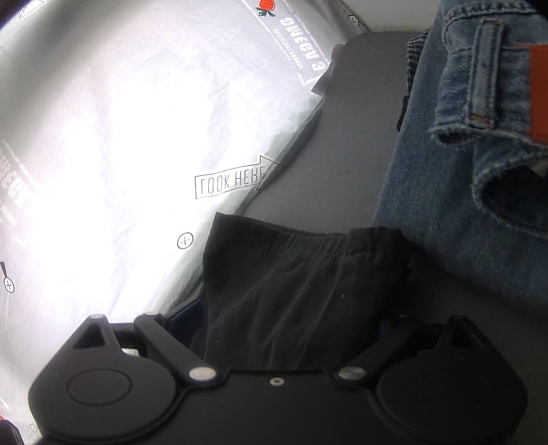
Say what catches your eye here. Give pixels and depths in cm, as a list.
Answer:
- white printed bed cover (103, 137): 25.8 cm

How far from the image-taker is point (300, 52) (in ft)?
1.17

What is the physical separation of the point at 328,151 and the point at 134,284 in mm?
337

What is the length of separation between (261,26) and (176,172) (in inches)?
11.05

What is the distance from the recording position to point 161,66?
26.7 centimetres

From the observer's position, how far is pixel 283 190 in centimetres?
33.8

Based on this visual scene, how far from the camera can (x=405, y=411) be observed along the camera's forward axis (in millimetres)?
39

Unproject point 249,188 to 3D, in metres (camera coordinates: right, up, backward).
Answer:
(-0.049, 0.075, -0.388)

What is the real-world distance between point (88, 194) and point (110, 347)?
31.0 cm

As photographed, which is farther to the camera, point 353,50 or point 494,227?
point 353,50

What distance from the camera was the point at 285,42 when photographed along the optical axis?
1.111ft

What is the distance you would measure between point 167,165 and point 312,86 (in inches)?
10.93

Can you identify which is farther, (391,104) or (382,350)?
(391,104)

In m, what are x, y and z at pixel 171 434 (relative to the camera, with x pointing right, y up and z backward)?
(-0.021, -0.039, -0.035)

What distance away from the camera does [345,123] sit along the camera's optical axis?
0.31 m

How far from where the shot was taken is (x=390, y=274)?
0.372ft

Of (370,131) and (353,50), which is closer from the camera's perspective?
(370,131)

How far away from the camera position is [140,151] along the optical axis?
0.958 ft
